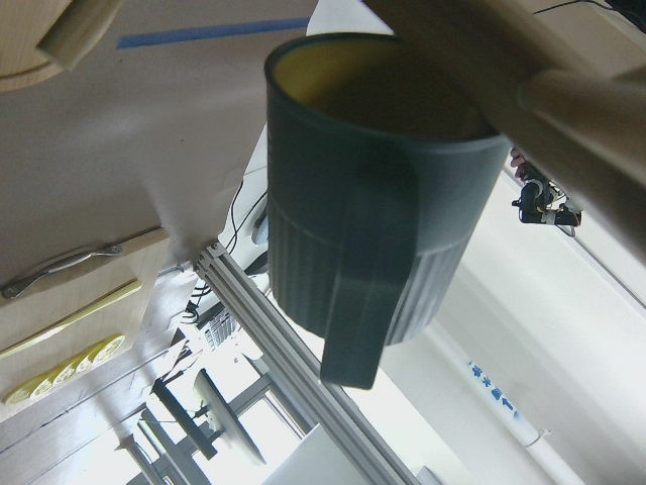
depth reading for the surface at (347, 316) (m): 0.13
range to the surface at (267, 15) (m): 0.40
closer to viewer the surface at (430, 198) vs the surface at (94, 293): surface at (430, 198)
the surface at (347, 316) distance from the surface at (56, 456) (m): 1.22
